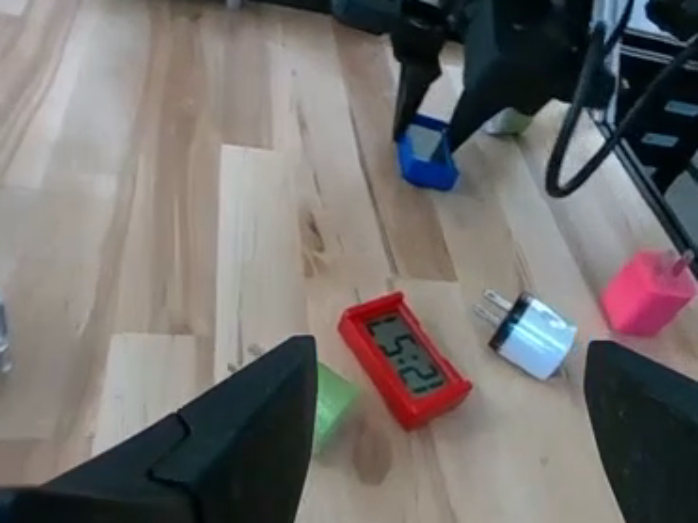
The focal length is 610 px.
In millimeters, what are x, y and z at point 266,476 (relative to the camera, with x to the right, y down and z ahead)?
(-10, 28, 78)

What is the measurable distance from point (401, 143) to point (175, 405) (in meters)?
0.229

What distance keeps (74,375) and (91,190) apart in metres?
0.114

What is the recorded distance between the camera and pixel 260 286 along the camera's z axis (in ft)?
1.028

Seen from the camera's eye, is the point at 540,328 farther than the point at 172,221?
No

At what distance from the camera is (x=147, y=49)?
0.439 m

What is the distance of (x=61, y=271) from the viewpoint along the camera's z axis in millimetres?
294

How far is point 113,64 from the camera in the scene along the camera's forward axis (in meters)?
0.417

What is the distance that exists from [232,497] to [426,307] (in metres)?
0.268

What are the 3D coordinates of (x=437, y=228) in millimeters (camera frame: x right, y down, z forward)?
(56, -20, 377)

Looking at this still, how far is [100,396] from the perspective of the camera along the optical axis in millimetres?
256

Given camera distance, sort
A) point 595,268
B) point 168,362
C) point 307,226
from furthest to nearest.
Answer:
point 595,268 → point 307,226 → point 168,362

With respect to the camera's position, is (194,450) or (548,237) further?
(548,237)

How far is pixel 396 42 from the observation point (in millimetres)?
348

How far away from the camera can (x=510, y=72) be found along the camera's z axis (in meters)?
0.314

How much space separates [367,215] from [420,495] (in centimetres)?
17.3

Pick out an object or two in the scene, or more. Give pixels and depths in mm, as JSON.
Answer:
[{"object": "red digital clock", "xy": [403, 358], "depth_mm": 288}, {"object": "white charger", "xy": [529, 335], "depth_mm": 296}]

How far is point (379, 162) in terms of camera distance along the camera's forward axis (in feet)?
1.345
